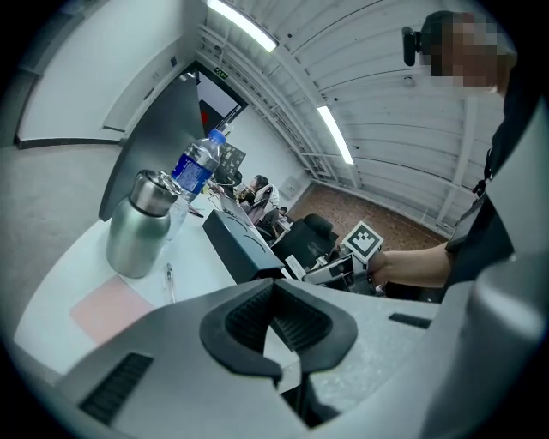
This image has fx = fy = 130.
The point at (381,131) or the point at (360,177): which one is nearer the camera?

The point at (381,131).

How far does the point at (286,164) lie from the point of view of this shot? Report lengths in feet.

12.3ft.

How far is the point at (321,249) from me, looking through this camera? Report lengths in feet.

3.9ft.

